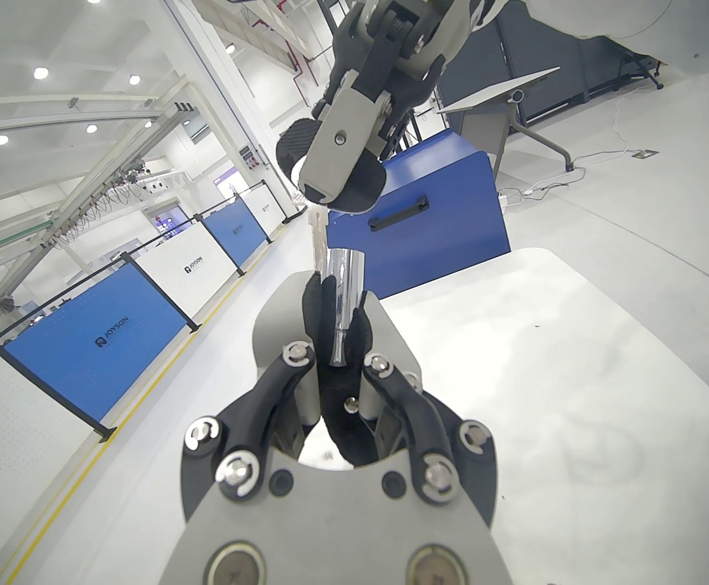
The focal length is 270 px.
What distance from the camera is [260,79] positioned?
587.7 centimetres

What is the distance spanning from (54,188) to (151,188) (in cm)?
174.4

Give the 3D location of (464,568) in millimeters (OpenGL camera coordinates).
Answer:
(24, -51, -46)

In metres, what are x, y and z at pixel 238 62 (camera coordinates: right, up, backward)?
(-2.258, 5.271, -5.647)

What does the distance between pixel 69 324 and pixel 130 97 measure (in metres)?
4.59

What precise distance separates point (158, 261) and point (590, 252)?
13.300 ft

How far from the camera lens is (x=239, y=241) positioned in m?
4.80

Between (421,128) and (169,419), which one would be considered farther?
(421,128)

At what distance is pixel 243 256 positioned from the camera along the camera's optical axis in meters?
4.79

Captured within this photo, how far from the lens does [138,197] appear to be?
542.9 cm

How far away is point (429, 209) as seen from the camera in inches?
23.05

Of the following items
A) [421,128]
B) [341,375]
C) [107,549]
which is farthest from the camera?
[421,128]

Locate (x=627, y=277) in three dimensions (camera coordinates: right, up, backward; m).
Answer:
(1.226, 0.087, -1.042)

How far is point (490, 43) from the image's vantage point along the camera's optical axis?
289.5 cm

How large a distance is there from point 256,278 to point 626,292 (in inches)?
147.07

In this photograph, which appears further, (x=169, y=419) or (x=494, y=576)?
(x=169, y=419)

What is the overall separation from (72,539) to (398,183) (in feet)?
8.45

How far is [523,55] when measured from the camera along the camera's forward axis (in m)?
2.92

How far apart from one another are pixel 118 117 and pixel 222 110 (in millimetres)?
1801

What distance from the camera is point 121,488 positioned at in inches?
60.81

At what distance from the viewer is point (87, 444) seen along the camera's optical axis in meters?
2.21

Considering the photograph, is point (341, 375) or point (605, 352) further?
point (605, 352)

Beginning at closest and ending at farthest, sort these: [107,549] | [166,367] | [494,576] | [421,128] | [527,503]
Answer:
1. [494,576]
2. [527,503]
3. [107,549]
4. [166,367]
5. [421,128]
